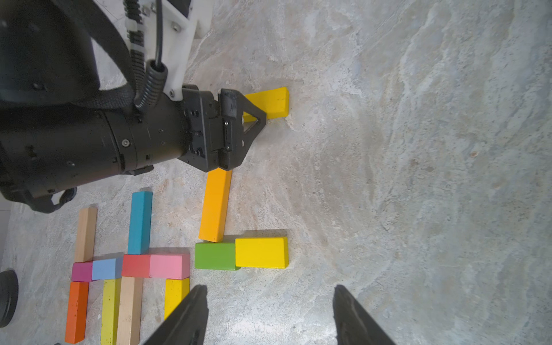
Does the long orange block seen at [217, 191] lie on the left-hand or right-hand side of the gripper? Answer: left
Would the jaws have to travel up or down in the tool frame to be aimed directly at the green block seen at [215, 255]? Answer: down
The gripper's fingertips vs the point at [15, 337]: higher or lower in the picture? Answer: higher
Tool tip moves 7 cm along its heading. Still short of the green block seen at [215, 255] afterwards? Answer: yes
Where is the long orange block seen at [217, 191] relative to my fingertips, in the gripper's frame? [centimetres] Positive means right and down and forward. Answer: [-7, 3, 16]
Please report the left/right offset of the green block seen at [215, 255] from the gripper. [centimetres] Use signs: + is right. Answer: -7
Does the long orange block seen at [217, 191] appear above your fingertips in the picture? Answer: yes
